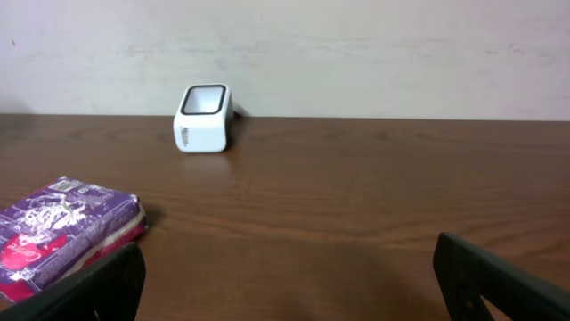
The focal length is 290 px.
(1) Would the barcode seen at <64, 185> mostly fit inside a crop of the image's left half?
Solution: yes
(2) Horizontally in the camera view, the space between the white scanner and the purple foil packet seen at <66, 226> lies on which side of the white scanner, right or left?
Solution: left
(3) Would sliding the purple foil packet seen at <66, 226> rightward in the image start closing the horizontal gap to the white scanner?
Solution: yes
(4) Someone sharing the camera's viewpoint is told to glance toward the barcode. With 12 o'clock straight ahead, should they glance nearer 9 o'clock or 3 o'clock?
Solution: 9 o'clock
(5) In a depth map from this camera where larger values mean farther, would the white scanner have a larger value than the purple foil packet seen at <66, 226>?
Solution: yes
(6) Suppose one were moved onto the camera's line of sight to the other, both keeping their distances. Which of the purple foil packet seen at <66, 226> or the white scanner would do the blocking?
Solution: the purple foil packet
